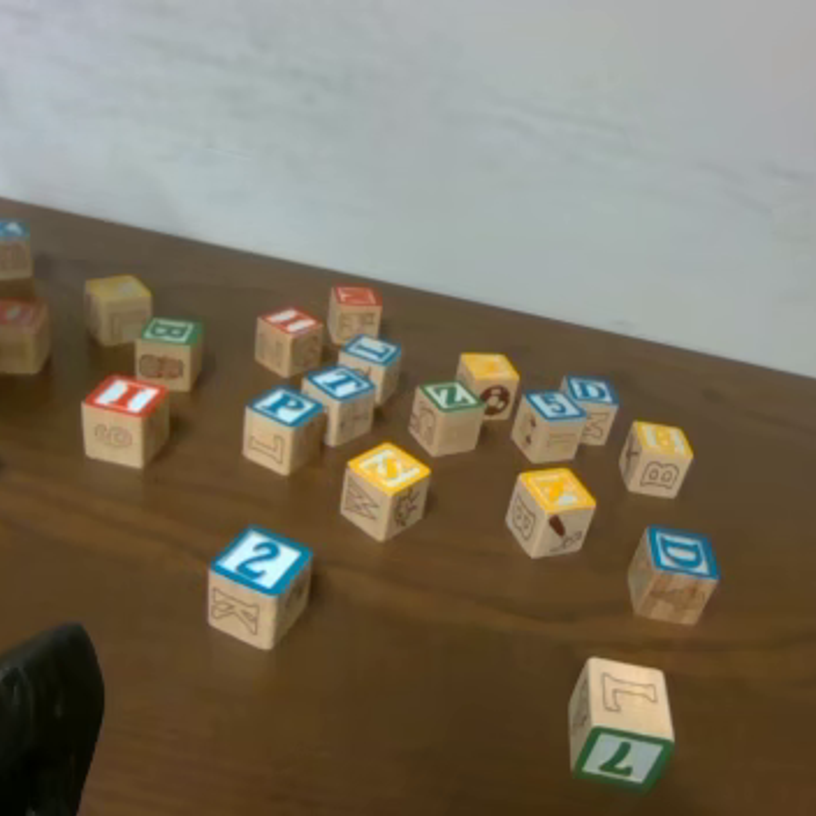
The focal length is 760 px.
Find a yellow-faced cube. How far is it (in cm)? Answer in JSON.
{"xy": [385, 487], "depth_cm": 34.3}
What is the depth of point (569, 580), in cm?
36.0
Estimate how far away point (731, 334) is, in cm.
61.5
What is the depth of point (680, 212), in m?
0.570
